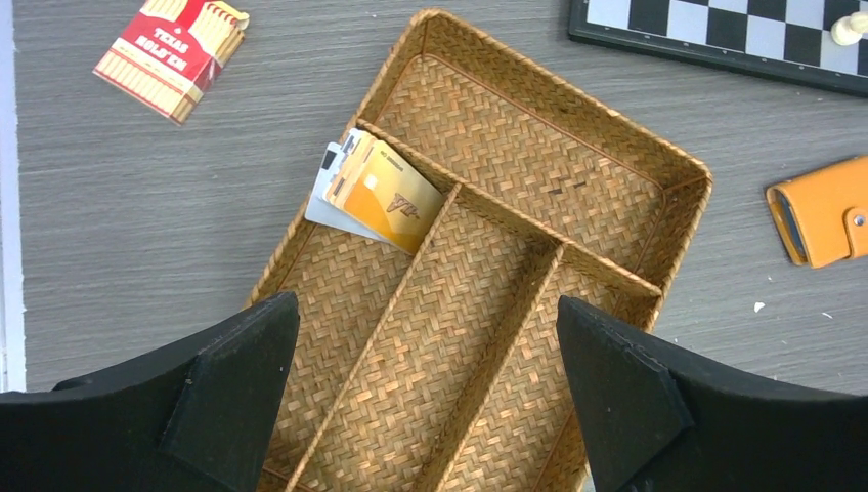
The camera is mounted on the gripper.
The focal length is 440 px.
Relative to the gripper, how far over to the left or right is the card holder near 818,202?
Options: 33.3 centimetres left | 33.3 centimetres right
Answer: 33.3 centimetres right
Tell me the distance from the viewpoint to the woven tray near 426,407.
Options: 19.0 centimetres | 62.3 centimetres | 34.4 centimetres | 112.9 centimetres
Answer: 34.4 centimetres
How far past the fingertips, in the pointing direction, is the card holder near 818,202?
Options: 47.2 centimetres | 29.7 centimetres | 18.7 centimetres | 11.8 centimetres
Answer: 18.7 centimetres
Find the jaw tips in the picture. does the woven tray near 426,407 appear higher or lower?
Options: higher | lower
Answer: lower
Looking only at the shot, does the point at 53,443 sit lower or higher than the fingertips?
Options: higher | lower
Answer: lower
